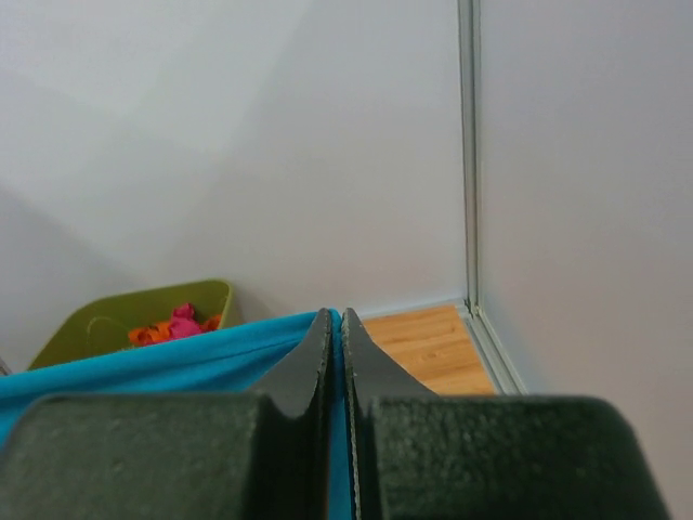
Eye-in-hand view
Compute the depth of the spot at (498,264) in camera coordinates.
Options: 50.4 cm | 30.8 cm | 82.3 cm

82.3 cm

At what distance from the camera does the spot at (592,119) appear?
Options: 22.9 cm | 89.5 cm | 45.3 cm | 176.7 cm

45.3 cm

How far is the spot at (592,192) from me, looking through this camera?
Options: 47.6 cm | 89.8 cm | 25.3 cm | 13.4 cm

47.6 cm

Looking at this photo, would you say the spot at (371,79) is nearer to the camera than the spot at (564,226)?
Options: No | Yes

No

Which object, the spot at (267,217) or the spot at (554,230), has more distance to the camera?
Options: the spot at (554,230) | the spot at (267,217)

the spot at (267,217)

What's the straight distance from the spot at (564,226) over to the spot at (592,119)?
Options: 27.6 cm | 14.9 cm | 8.0 cm

14.9 cm

The spot at (371,79) from the spot at (267,217), distance?
Options: 17.4 cm | 34.4 cm

34.4 cm

Estimate, in the real 3D scene, the distance from the spot at (592,192) to the spot at (554,230).
Options: 10.8 cm | 6.0 cm | 3.3 cm | 1.8 cm

10.8 cm

